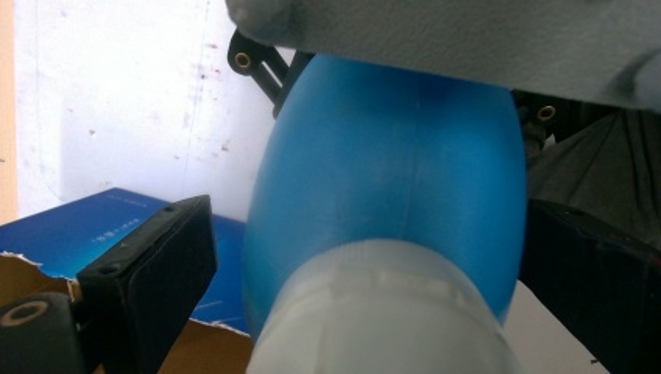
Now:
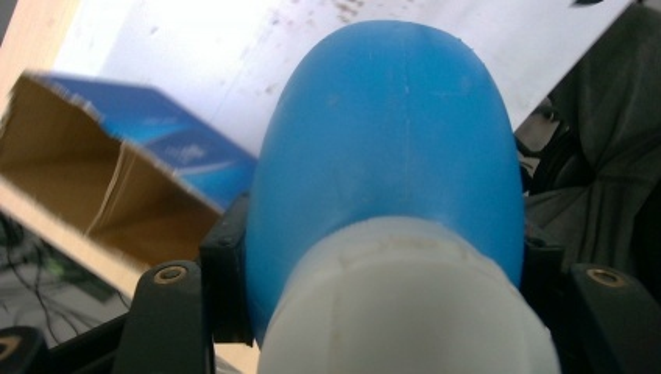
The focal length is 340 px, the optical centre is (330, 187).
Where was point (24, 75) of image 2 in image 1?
out of view
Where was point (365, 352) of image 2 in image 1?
out of view
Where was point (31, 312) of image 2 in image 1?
out of view
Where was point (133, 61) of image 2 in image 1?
[86, 169]
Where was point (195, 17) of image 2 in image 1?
[125, 103]
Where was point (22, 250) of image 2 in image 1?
hidden
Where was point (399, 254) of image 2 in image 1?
moved
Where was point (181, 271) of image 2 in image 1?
on the gripper
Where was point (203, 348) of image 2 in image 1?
on the gripper
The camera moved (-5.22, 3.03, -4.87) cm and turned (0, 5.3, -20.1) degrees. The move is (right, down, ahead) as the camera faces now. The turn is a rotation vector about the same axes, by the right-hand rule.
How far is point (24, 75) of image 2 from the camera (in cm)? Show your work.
Same point in image 1: out of view, so can't triangulate
Estimated depth ≈ 26.6 cm
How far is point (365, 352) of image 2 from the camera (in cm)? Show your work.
Same point in image 1: out of view, so can't triangulate
Estimated depth ≈ 5.1 cm
